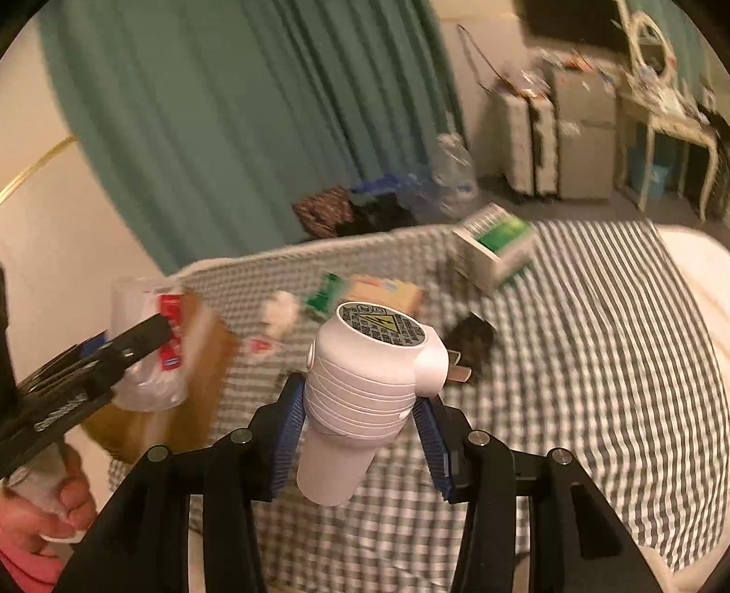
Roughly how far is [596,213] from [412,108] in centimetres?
126.8

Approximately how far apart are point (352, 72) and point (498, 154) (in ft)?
3.476

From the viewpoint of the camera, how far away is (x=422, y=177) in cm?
150.1

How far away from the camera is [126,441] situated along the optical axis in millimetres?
211

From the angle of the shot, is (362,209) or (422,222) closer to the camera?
(422,222)

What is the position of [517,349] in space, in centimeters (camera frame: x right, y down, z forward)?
(17.6, 6.0, 30.0)

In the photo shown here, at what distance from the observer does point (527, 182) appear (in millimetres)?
1318

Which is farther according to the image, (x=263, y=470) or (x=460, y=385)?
(x=460, y=385)

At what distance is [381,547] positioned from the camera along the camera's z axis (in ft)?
0.649

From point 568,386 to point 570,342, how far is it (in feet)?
0.189

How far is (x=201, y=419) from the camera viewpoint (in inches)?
13.28

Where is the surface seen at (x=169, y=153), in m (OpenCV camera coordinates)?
(-0.643, -0.482, 0.722)

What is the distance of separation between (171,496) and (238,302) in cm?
50.9

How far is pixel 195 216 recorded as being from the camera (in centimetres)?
86.0

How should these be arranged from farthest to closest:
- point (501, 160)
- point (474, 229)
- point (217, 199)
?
point (501, 160), point (217, 199), point (474, 229)

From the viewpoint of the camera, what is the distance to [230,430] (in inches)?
13.42

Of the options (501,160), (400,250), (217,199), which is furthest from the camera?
(501,160)

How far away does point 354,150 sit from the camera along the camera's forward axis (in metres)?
1.849

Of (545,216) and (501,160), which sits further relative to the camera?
(501,160)

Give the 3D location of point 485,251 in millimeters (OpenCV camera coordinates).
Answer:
(141, -53, 318)

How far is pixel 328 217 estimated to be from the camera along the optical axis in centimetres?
160.1

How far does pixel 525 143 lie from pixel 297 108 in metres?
1.284

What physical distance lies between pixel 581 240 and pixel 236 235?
109.0 cm
